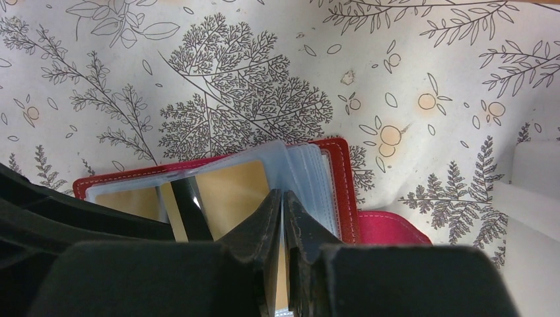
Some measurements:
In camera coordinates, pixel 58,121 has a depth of 0.16m.
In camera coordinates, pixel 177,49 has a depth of 0.15m.
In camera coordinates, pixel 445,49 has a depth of 0.14m.
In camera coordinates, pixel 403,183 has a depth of 0.15m.
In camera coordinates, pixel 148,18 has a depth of 0.15m.
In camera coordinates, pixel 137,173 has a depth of 0.16m.
